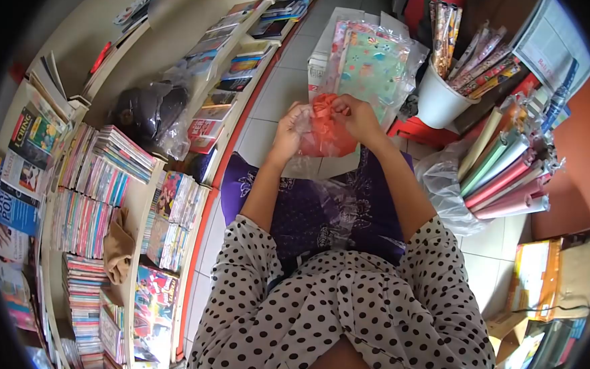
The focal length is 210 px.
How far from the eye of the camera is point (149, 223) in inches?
24.58

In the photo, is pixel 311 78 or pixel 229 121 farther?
pixel 229 121

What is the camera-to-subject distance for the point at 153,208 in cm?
64.4

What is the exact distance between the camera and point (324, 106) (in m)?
0.380

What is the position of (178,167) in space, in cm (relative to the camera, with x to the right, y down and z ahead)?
(-50.7, -7.8, 79.9)

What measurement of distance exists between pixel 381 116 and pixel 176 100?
2.260 feet

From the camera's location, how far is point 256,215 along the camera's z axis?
37.2cm

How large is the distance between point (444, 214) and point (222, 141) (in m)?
0.879

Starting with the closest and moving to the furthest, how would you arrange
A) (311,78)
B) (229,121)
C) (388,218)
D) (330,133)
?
(330,133), (388,218), (311,78), (229,121)

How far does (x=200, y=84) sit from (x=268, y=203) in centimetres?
46.3

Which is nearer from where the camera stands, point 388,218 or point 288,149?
point 288,149

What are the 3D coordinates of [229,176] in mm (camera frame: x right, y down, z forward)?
(-153, -19, 466)

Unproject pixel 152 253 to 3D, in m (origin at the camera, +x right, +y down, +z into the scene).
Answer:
(-0.534, 0.251, 0.604)

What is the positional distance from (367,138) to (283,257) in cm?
30.1

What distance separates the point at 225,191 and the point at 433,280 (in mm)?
447

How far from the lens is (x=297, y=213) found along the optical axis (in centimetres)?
47.4

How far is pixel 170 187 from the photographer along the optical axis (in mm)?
655

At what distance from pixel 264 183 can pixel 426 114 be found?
0.678 metres

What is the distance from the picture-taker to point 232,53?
0.946m

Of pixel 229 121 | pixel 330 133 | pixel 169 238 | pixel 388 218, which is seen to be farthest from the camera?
pixel 229 121

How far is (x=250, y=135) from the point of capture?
0.987 meters

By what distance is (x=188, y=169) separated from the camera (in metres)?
0.779

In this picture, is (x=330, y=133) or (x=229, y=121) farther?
(x=229, y=121)
